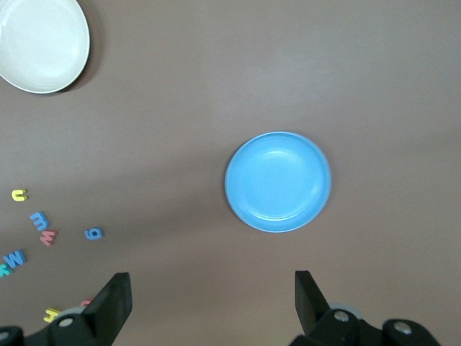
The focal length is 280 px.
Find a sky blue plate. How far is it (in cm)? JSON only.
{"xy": [277, 185], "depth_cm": 55.3}
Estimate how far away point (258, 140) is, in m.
0.53
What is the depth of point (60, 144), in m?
0.55
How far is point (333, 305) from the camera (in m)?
0.60
